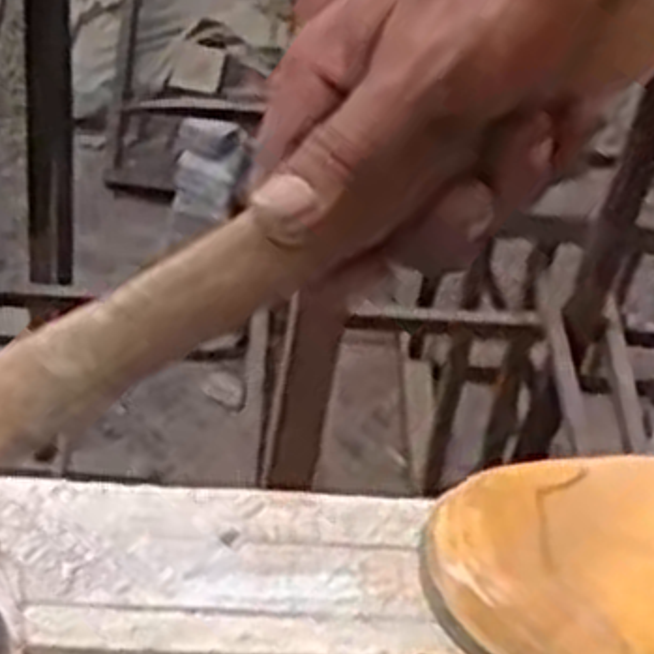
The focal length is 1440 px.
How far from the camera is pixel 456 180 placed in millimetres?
420

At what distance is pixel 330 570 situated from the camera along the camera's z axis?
0.528 meters

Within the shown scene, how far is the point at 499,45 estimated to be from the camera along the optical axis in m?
0.384

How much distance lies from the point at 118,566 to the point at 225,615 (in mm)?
42

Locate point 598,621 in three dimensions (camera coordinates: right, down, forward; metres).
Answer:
(0.086, 0.094, 0.473)

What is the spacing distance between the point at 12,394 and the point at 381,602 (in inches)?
7.68

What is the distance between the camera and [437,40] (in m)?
0.377

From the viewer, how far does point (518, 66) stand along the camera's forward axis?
392 millimetres

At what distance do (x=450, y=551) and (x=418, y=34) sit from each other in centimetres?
18.2

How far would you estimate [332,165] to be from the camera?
0.389 metres

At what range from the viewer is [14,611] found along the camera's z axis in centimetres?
49.5

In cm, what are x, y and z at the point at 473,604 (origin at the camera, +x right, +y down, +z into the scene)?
(4.7, 9.0, 47.7)

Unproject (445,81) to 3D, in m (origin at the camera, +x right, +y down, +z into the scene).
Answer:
(0.031, -0.064, 0.384)

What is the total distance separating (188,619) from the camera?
504 millimetres

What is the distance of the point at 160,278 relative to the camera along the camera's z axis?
39.0 cm
